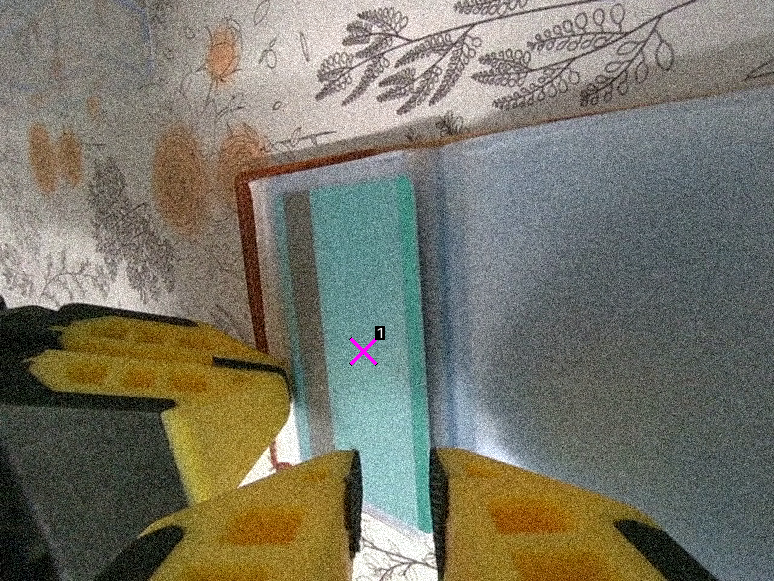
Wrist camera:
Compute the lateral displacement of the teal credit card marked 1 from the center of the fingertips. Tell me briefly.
From here, 0.8cm to the left.
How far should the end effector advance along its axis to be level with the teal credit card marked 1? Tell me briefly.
3.4cm more.
